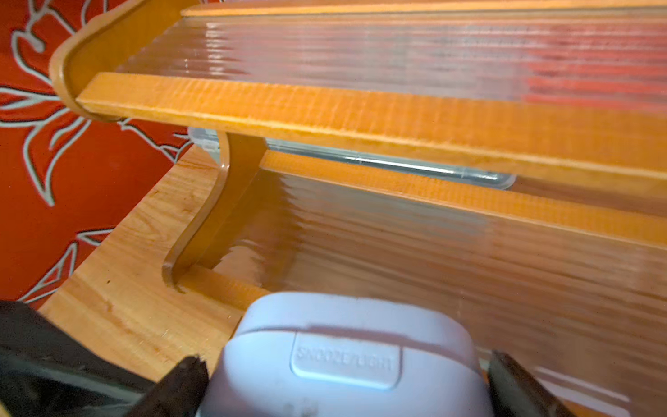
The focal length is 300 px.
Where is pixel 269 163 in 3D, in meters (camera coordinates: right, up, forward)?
(-0.065, 0.043, 0.310)

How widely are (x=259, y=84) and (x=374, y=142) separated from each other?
0.060 metres

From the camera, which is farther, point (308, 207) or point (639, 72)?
point (308, 207)

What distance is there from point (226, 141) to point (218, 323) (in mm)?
236

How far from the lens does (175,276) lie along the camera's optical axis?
24.5cm

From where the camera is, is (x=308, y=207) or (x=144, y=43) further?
(x=308, y=207)

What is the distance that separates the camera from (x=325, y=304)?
0.086 m

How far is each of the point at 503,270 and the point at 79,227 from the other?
64.5 centimetres

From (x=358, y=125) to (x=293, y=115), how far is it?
0.027m

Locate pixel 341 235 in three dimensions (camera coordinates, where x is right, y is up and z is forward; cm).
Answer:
(0.7, -2.0, 24.9)

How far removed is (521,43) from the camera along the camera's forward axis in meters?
0.118

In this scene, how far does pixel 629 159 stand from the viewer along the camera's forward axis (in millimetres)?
75

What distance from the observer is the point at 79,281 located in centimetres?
48.5

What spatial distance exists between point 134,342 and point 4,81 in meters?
0.367

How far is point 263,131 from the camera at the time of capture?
122 millimetres

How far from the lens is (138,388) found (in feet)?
0.483

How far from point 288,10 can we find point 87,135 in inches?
19.98

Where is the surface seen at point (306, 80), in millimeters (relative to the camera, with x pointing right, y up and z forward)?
(-12, 53, 132)

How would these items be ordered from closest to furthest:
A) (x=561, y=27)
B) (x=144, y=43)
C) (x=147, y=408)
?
(x=147, y=408) → (x=561, y=27) → (x=144, y=43)

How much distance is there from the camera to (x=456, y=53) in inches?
4.86

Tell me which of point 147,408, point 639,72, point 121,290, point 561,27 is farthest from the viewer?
point 121,290

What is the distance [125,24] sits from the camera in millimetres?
178

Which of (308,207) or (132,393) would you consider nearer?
(132,393)
